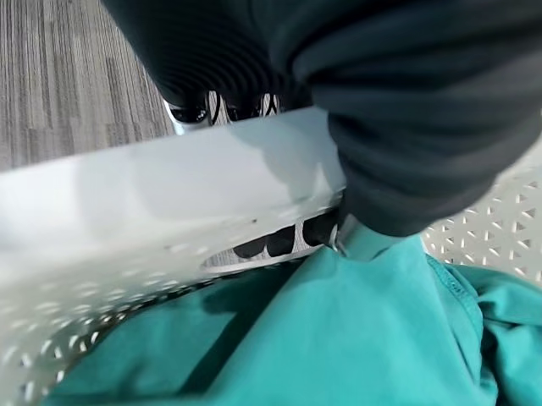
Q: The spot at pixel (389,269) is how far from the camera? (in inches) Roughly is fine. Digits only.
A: 5
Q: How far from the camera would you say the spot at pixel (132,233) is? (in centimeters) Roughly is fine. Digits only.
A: 6
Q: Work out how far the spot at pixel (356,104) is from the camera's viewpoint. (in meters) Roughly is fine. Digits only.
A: 0.06
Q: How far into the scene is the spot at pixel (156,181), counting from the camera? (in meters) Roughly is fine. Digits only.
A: 0.06
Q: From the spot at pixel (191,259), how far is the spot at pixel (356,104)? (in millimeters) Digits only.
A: 66
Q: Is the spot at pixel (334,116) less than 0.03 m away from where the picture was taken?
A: No.
